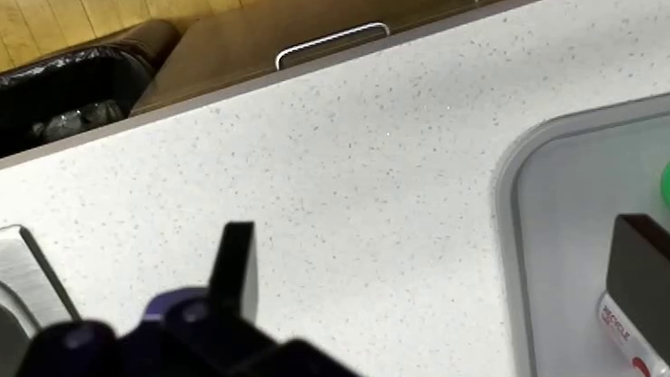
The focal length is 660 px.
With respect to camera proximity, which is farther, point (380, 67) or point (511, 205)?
point (511, 205)

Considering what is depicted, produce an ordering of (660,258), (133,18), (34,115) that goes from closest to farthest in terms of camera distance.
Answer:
1. (660,258)
2. (34,115)
3. (133,18)

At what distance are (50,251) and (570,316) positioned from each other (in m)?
0.424

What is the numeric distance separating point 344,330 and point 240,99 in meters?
0.215

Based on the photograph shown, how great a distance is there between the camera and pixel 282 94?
466 mm

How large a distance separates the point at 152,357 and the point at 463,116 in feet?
1.322

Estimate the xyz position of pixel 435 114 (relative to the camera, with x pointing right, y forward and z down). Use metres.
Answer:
(0.073, 0.483, -0.054)

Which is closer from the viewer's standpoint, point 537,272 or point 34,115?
point 537,272

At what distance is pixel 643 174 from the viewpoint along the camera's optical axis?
51.4 centimetres

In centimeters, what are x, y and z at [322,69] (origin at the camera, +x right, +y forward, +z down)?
(-0.9, 46.3, -8.4)

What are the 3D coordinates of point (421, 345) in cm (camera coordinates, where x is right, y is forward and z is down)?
(7.2, 56.4, 13.3)

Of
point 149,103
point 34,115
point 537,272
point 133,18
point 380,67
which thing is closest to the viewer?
point 380,67

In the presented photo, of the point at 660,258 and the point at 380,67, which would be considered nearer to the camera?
the point at 660,258

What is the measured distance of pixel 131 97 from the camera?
829mm

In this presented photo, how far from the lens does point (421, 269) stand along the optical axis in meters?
0.534

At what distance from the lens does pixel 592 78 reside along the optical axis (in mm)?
482

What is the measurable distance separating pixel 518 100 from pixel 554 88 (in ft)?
0.088

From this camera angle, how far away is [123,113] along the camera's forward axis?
86.0 centimetres

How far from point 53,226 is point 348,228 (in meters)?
0.225

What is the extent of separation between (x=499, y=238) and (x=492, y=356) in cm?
11.5

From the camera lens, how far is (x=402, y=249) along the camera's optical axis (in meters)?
0.526

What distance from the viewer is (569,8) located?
46.0 cm

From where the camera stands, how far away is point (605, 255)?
541mm
